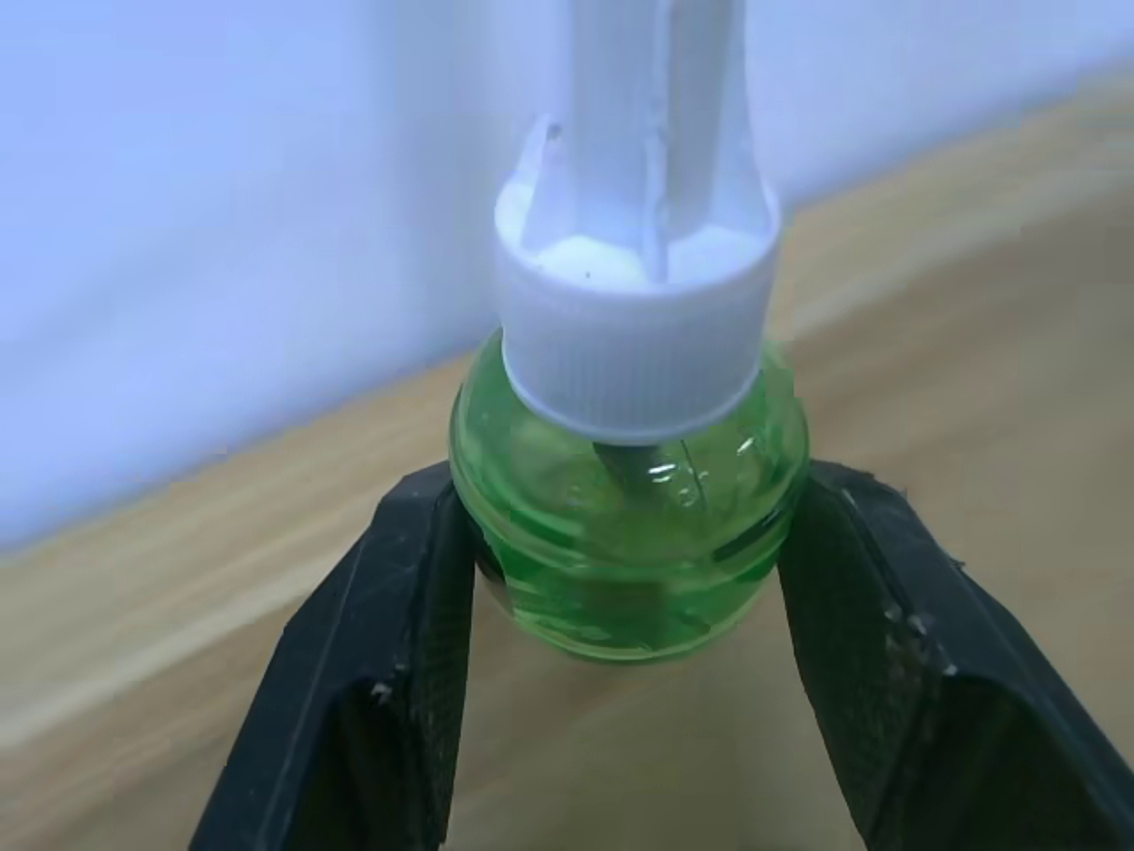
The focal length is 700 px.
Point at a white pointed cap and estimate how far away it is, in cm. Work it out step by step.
Location: (640, 213)
Opposite edges: (497, 222), (780, 222)
Size in the image = 780 - 497 = 283 px
True size ≈ 2.4 cm
Distance from the camera = focal length * true size / size in the image = 700 * 2.4 / 283 = 5.9 cm
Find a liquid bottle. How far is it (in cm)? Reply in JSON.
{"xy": [628, 433], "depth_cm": 6.5}
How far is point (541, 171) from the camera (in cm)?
5.7
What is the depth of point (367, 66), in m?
0.168
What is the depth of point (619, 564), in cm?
7.3
